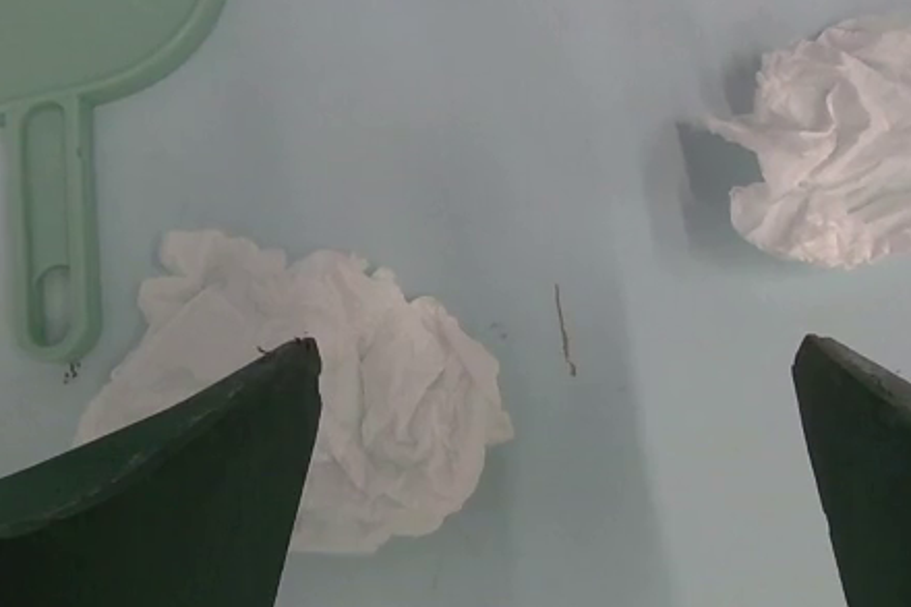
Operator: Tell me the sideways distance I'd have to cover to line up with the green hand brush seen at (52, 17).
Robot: left by 6.3 in
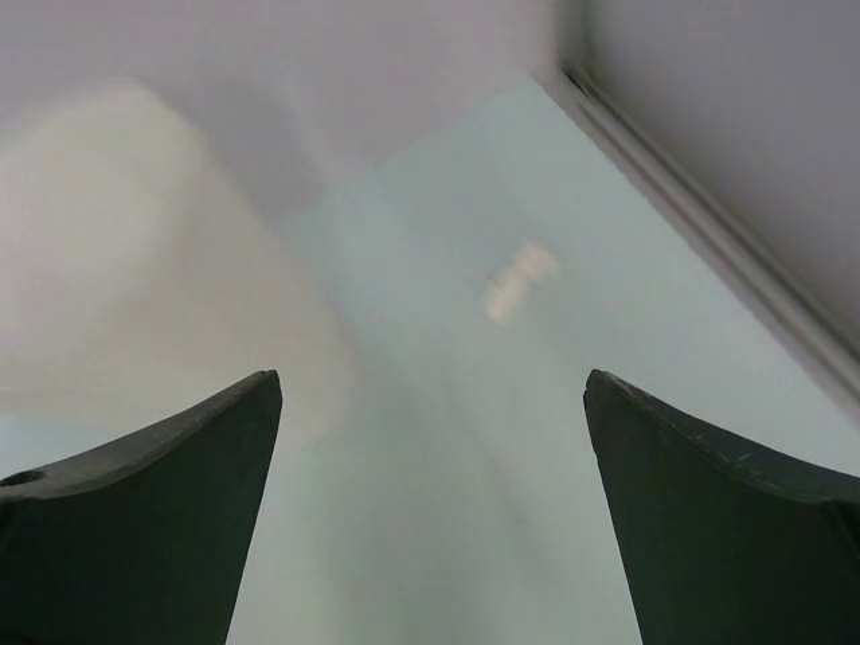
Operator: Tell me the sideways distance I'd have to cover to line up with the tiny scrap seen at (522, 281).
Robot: right by 3.3 in
